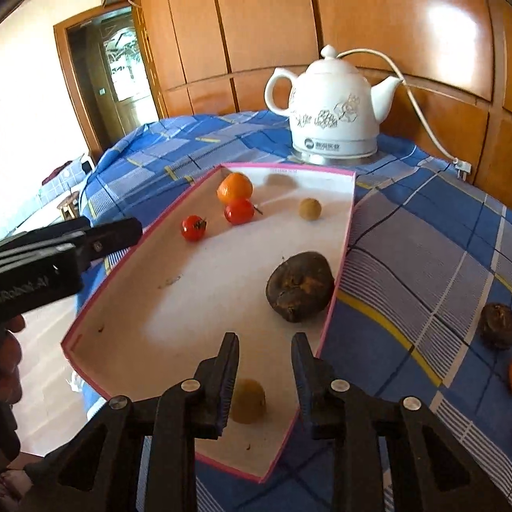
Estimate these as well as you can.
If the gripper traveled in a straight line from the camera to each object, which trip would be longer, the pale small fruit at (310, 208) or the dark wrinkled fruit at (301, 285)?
the pale small fruit
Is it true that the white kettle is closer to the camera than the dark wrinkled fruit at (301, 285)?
no
